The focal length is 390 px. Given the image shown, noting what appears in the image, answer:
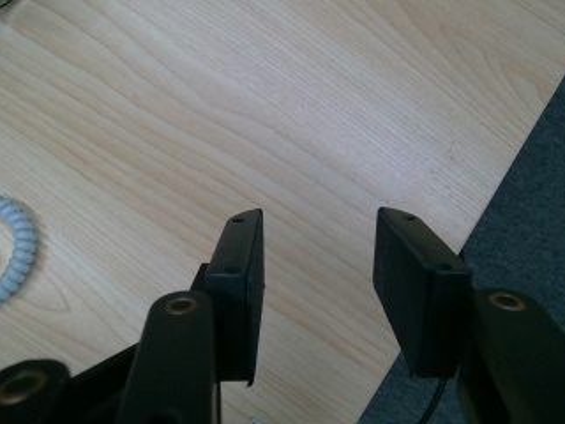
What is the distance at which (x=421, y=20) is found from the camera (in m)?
0.216

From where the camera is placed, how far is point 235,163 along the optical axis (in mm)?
196

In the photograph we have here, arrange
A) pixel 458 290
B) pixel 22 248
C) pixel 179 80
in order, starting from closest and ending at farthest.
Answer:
pixel 458 290 < pixel 22 248 < pixel 179 80

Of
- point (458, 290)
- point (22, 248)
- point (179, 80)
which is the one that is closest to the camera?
point (458, 290)

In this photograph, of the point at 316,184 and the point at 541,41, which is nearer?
the point at 316,184

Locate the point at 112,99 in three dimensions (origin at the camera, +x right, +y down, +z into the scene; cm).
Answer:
(-8.8, -5.8, 19.8)

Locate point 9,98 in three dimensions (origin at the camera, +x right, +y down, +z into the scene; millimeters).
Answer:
(-139, -58, 195)

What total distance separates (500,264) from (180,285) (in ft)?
3.090

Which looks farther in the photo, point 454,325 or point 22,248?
point 22,248

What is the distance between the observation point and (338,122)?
0.203m

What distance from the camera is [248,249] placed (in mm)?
83

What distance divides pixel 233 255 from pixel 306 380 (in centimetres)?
12.6

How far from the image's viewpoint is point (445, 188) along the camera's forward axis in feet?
0.661

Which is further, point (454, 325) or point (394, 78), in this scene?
point (394, 78)

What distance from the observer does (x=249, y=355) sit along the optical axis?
0.251 ft

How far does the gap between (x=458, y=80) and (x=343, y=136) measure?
0.075m

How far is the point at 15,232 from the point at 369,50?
20.2 cm

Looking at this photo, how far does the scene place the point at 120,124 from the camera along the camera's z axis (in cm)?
19.6

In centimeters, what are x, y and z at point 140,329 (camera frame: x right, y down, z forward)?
(-6.7, 5.6, 18.2)

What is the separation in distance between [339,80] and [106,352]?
180 millimetres

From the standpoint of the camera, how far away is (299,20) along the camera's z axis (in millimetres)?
212

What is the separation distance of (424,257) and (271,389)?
132mm

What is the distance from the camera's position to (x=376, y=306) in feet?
0.622
